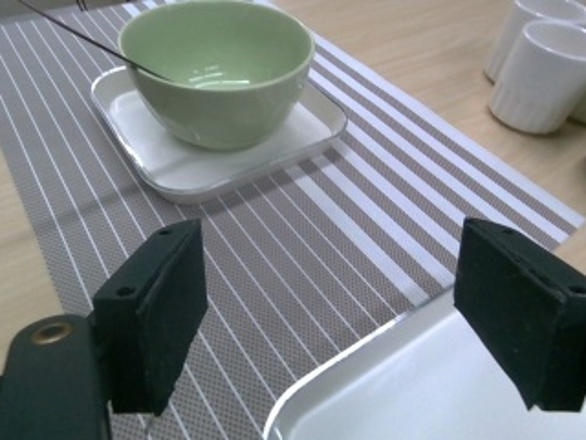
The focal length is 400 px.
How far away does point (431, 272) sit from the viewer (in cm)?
22.8

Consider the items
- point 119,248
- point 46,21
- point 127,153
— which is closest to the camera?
point 119,248

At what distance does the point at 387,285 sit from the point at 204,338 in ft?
0.334

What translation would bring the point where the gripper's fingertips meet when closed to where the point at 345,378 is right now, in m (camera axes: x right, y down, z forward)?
(0.013, 0.063, 0.062)

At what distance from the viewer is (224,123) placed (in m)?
0.234

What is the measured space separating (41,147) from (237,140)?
13.8 centimetres

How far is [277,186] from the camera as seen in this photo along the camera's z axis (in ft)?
0.867

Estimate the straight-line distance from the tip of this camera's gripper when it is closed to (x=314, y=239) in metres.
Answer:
0.124

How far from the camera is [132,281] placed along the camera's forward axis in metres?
0.067

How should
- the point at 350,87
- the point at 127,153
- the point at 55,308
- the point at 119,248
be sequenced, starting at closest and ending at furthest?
the point at 55,308 < the point at 119,248 < the point at 127,153 < the point at 350,87

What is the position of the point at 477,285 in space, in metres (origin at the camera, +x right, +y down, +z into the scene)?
(0.042, 0.015, 0.091)

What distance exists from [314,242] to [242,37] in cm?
17.0

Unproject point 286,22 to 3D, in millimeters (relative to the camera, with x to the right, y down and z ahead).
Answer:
(-4, -138, 277)

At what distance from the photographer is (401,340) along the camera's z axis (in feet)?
0.621

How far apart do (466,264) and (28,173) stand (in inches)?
10.51

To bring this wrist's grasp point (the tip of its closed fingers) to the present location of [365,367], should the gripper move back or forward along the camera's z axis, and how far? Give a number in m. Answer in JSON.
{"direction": "forward", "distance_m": 0.068}

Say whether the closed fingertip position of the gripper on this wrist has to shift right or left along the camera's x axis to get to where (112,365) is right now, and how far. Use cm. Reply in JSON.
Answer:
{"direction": "left", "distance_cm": 3.9}

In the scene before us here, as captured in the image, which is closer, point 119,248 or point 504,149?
point 119,248

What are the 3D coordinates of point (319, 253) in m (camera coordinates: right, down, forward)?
(0.015, 0.020, 0.231)

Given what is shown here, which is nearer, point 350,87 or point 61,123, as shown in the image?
point 61,123

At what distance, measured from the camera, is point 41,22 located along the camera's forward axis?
0.384m

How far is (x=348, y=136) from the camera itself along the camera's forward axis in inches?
11.99

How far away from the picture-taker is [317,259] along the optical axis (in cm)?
22.8

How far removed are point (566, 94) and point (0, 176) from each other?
39.7cm

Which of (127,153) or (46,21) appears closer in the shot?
(127,153)

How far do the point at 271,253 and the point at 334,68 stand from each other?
8.65 inches

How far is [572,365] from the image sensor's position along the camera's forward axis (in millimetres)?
68
